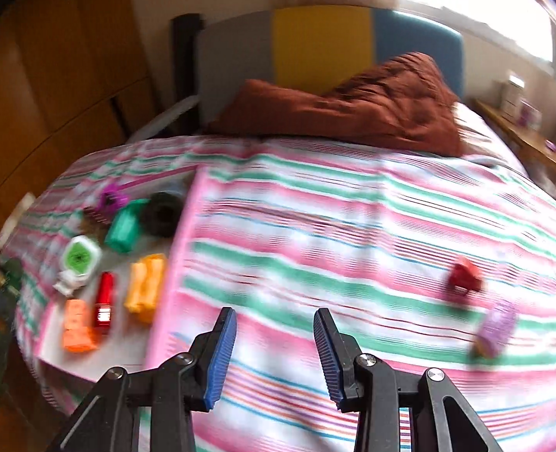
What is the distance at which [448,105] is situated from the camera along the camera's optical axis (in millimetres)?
371

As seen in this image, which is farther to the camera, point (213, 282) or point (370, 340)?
point (213, 282)

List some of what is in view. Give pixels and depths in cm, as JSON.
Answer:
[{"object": "striped bedspread", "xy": [353, 227], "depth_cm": 25.9}]

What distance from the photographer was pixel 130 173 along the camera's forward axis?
42.6cm

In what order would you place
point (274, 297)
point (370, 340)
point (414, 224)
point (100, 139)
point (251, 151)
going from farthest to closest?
point (100, 139) → point (251, 151) → point (414, 224) → point (274, 297) → point (370, 340)

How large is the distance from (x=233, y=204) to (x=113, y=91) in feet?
4.129

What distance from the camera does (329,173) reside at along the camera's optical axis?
1.097ft

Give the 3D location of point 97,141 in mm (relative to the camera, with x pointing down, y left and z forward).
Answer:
(-460, 909, 905)

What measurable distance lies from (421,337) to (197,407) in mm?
192

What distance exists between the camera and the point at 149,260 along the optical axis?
8.43 inches

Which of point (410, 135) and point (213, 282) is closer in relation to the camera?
point (213, 282)

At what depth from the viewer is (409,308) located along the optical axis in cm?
18.5

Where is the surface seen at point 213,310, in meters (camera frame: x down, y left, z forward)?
(0.075, 0.058, 0.199)

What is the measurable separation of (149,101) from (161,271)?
1457 millimetres

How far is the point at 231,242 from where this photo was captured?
25.6 centimetres

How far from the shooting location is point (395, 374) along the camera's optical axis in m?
0.068

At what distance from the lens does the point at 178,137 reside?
516mm

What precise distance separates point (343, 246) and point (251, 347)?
0.443 ft
